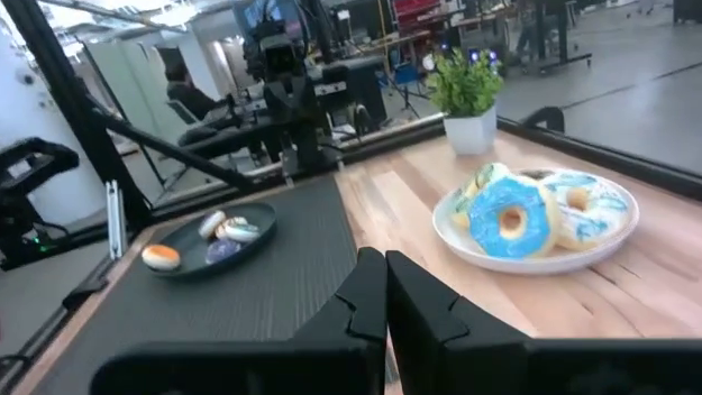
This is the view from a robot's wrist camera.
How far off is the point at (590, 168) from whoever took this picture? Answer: 468 millimetres.
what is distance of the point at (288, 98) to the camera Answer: 516 millimetres.
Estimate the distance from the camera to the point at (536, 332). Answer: 270 millimetres.
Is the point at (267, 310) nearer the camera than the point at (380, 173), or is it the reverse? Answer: The point at (267, 310).
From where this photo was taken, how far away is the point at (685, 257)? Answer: 297 millimetres.
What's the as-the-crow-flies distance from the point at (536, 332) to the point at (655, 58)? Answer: 4094 millimetres.
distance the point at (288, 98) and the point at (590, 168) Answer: 409 millimetres.
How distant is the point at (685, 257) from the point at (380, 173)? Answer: 426 millimetres.
